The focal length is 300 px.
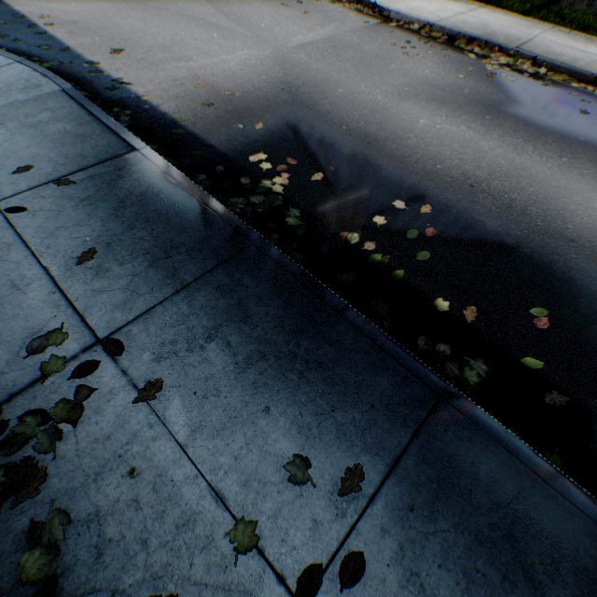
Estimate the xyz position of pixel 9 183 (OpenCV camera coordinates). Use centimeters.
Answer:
(-270, -108, 279)

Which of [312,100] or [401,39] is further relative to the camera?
[401,39]

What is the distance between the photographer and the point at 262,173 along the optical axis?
3.52 m

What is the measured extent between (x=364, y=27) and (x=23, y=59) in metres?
6.75

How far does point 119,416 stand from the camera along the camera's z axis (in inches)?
69.1

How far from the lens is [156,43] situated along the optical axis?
5453 mm

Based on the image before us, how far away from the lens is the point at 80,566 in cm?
139

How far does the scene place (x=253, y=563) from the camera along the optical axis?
144cm

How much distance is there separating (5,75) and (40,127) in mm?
1551

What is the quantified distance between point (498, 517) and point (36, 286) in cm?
332

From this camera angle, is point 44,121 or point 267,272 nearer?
point 267,272

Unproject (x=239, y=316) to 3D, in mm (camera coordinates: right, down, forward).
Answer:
(-435, 134, 2191)

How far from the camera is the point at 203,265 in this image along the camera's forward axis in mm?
2432

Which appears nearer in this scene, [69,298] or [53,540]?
[53,540]

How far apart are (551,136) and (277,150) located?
432 centimetres

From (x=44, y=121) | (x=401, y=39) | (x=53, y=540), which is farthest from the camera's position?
(x=401, y=39)

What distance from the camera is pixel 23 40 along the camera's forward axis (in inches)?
199

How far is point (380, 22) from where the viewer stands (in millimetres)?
7273

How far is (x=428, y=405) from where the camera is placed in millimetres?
1938

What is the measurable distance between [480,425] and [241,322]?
172 centimetres

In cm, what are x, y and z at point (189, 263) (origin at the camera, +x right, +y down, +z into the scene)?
(-88, -28, 243)

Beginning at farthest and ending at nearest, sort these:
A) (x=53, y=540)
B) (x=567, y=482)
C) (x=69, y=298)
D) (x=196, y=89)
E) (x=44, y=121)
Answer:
(x=196, y=89) > (x=44, y=121) > (x=69, y=298) > (x=567, y=482) > (x=53, y=540)

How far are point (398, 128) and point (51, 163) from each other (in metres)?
4.35
